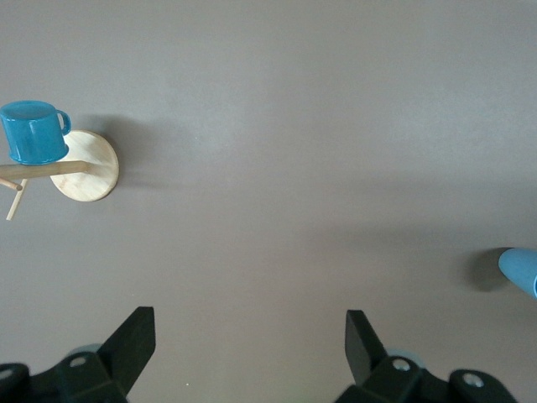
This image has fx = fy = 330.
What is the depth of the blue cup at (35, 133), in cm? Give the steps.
True size: about 8.9 cm
Endpoints: (35, 101), (35, 164)
Size in the image = 164 - 101 = 63 px
Distance from the camera = focal length * true size / size in the image = 330 * 8.9 / 63 = 46.6 cm
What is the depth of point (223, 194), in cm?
60.0
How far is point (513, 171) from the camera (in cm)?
56.8
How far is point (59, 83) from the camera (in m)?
0.58
